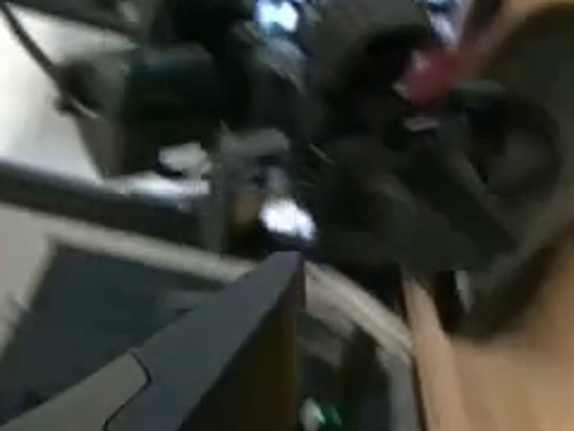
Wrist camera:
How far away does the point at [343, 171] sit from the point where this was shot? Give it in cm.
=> 34.7 cm
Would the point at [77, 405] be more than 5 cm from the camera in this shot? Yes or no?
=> yes
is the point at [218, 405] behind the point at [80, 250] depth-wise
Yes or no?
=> no
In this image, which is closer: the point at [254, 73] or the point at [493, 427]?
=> the point at [254, 73]
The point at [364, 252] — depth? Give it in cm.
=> 36.1 cm
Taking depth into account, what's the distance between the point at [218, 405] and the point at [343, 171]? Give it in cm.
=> 27.9 cm
